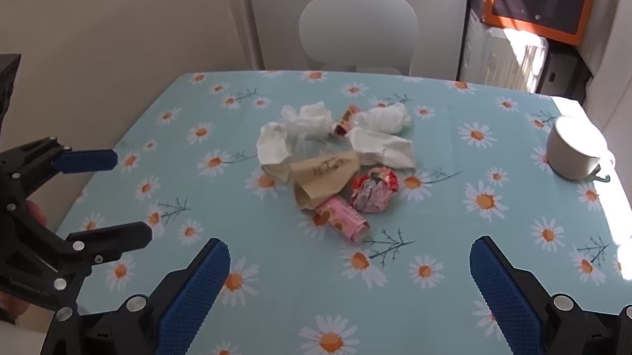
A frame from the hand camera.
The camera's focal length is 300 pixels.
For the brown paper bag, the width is 73 millimeters.
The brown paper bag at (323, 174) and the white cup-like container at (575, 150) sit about 358 millimeters from each other.
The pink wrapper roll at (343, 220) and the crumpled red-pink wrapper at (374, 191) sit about 50 millimeters from each other.
